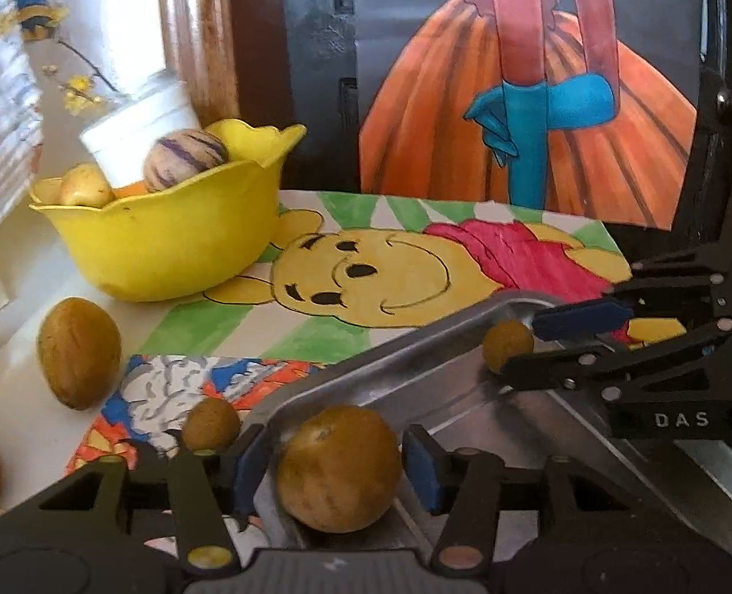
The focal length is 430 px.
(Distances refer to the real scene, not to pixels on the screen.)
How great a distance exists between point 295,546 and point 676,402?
141mm

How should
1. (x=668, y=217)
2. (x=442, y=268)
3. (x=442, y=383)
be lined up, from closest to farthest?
(x=442, y=383) → (x=442, y=268) → (x=668, y=217)

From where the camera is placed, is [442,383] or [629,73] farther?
[629,73]

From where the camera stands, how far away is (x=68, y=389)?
18.3cm

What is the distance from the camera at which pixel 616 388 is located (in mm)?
132

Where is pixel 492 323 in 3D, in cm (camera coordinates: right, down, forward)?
(7.3, 1.5, 23.9)

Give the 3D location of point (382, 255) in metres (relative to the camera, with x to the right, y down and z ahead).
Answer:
(0.013, -0.034, 0.345)

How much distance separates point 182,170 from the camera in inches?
8.34

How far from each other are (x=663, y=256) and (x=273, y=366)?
0.221 metres

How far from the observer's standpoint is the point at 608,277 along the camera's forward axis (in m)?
0.318

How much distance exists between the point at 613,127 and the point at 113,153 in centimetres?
67.6

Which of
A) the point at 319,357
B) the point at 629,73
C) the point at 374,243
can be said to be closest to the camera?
the point at 319,357

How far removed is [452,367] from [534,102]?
51.5cm

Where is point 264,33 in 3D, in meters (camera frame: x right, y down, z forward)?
(-0.119, -0.331, 0.448)

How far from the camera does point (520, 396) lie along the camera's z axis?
0.669 feet

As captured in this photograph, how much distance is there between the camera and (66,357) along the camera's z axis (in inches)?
7.22

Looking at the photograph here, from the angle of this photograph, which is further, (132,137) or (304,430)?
(132,137)

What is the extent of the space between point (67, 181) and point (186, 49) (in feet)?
0.622

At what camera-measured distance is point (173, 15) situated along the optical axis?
0.324 m

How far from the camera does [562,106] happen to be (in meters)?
0.557

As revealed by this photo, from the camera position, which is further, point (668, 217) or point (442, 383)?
point (668, 217)

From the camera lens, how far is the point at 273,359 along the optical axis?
0.772 ft

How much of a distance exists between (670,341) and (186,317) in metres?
0.277
